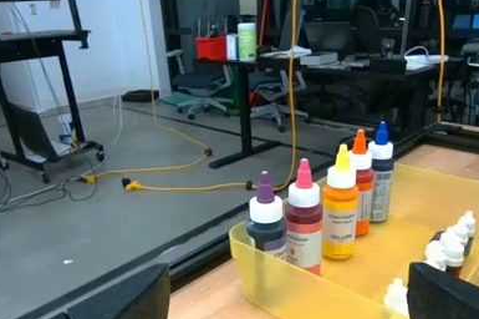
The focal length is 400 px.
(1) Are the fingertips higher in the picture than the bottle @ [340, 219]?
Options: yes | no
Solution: no
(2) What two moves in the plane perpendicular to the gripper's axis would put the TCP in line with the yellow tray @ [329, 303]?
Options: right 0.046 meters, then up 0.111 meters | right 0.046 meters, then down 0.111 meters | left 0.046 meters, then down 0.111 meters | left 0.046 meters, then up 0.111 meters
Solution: right 0.046 meters, then down 0.111 meters
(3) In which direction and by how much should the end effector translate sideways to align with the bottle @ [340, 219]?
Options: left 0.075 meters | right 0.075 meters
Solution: right 0.075 meters
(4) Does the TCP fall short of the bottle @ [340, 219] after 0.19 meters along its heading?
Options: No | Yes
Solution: Yes
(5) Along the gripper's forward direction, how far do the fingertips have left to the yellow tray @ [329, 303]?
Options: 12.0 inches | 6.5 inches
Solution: 6.5 inches
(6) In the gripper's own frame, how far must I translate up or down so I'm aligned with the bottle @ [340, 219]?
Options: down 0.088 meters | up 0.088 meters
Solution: down 0.088 meters
